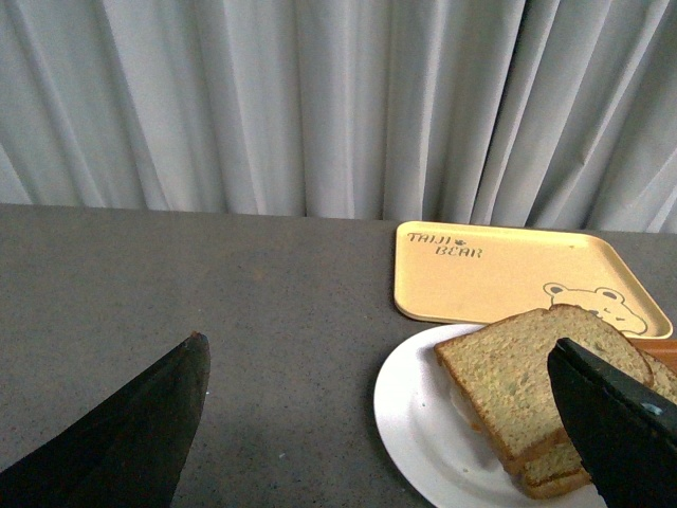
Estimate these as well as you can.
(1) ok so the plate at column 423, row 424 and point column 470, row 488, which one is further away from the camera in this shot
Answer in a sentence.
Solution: It would be the plate at column 423, row 424.
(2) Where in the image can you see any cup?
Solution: I don't see the cup anywhere in the frame.
